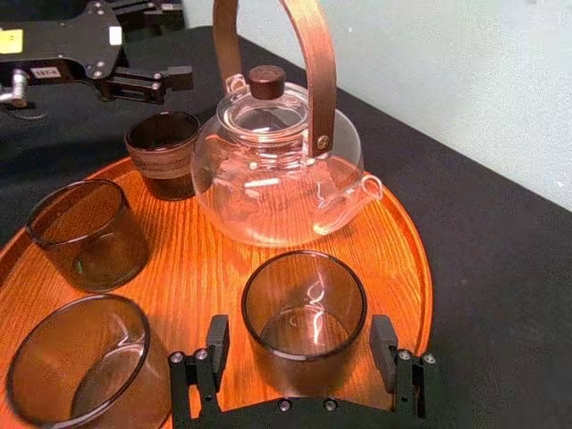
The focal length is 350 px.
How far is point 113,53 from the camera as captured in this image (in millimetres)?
272

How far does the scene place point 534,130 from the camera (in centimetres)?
31.0

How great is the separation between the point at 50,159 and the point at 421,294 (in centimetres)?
42.4

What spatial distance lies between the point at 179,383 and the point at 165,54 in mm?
651

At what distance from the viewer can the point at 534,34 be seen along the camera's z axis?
28.2 centimetres

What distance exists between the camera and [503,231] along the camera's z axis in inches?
11.48

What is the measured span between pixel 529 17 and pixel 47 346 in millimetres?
406

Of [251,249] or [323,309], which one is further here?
[251,249]

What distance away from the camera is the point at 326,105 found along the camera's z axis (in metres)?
0.208

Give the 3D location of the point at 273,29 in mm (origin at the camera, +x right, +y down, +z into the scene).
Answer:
(-24, -325, 594)

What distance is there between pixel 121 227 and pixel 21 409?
12.3 centimetres

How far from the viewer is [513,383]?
0.206 m

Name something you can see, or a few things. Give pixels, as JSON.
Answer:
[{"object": "glass", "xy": [304, 316]}]

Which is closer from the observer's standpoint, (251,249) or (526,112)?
(251,249)

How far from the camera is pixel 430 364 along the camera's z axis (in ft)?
0.486

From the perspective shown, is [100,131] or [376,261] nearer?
[376,261]

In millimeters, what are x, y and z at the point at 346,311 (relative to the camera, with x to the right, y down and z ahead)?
(36, 56, 216)

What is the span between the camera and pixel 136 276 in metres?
0.275
